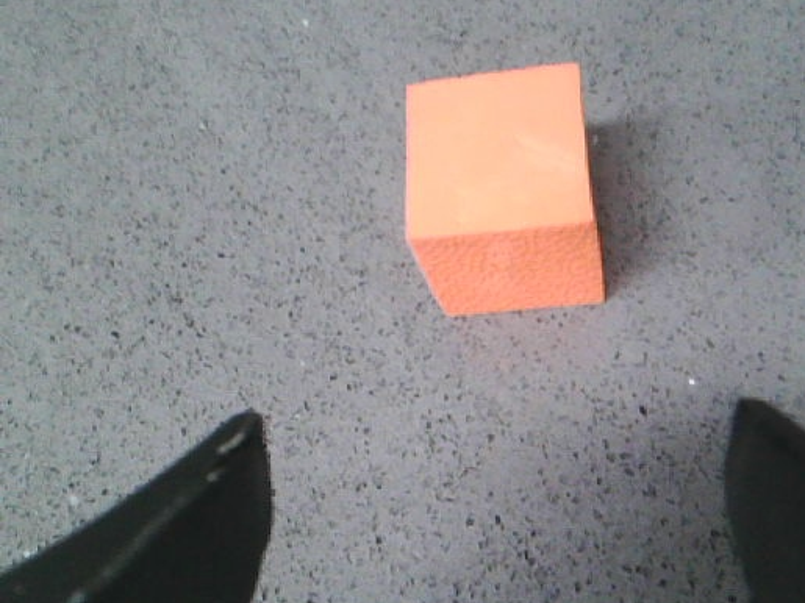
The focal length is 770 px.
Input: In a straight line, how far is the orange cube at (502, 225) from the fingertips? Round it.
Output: 5 in
